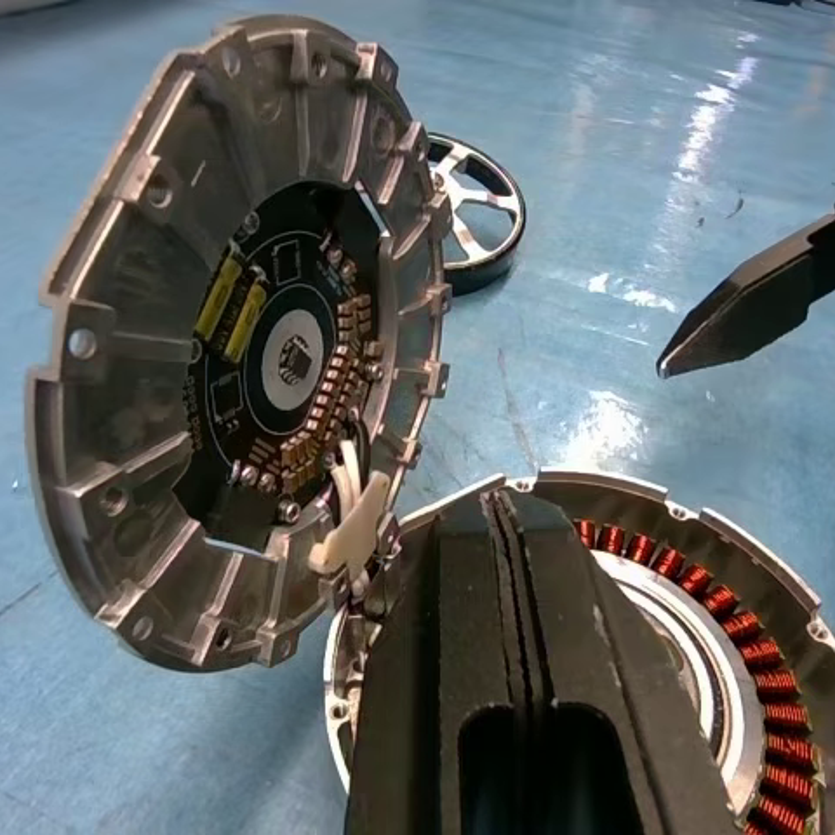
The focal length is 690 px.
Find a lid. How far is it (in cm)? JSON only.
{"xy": [244, 291], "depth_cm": 9.1}
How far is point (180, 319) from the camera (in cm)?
7.7
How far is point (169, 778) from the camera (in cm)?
13.1
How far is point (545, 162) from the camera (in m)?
0.358
